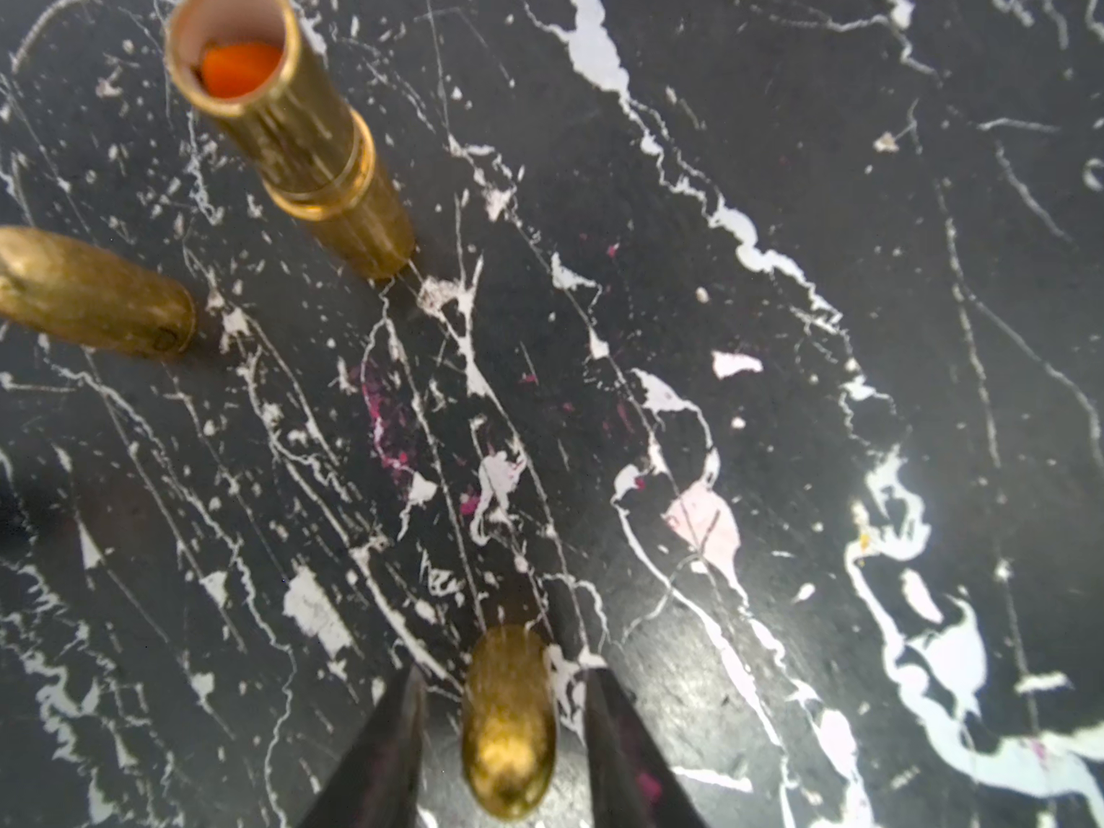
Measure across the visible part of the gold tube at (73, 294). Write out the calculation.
Actual size ≈ 1.7 cm
Edges: (58, 337), (92, 246)
Apparent size = √((92 - 58)² + (337 - 246)²) = 97 px
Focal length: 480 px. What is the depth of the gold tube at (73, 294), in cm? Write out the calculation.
Distance from the camera = focal length × actual size / apparent size = 480 × 1.7 / 97 = 8.4 cm
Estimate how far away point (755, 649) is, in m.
0.108
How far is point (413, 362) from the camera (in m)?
0.113
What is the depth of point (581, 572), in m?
0.110
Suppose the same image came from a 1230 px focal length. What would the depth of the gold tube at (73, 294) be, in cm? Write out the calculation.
Distance from the camera = focal length × actual size / apparent size = 1230 × 1.7 / 97 = 21.6 cm
